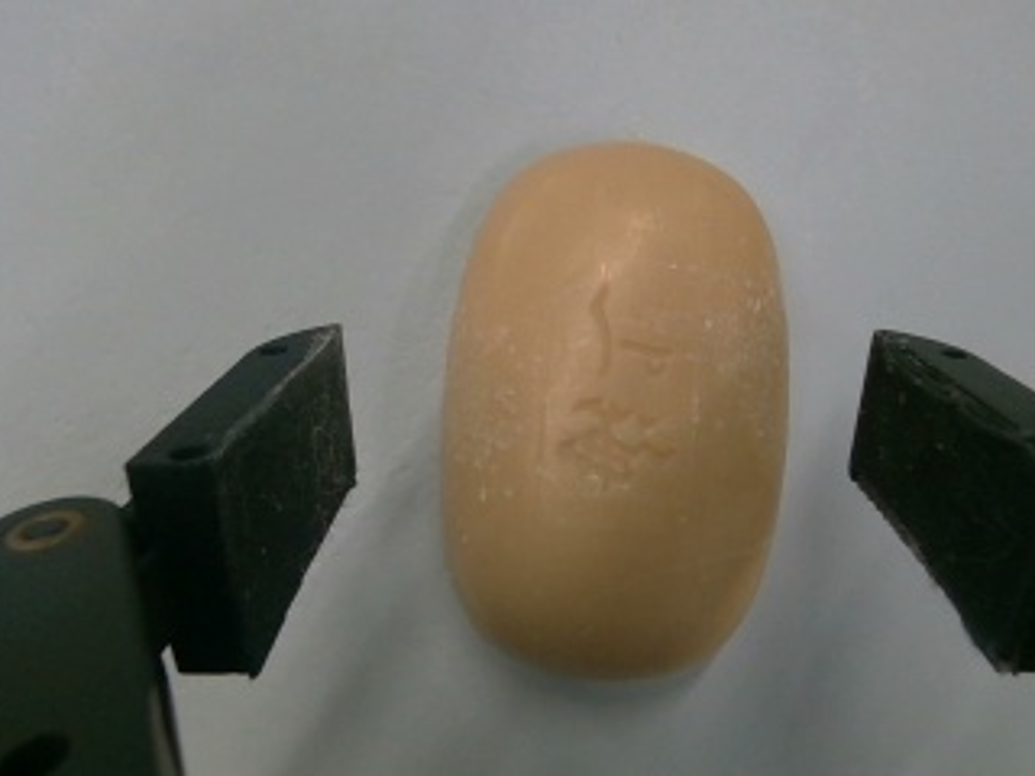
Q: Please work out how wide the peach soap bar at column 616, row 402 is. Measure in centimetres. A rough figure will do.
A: 6 centimetres
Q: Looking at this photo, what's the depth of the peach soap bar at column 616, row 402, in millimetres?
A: 111 millimetres
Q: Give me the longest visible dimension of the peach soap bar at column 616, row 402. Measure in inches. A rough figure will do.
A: 4 inches
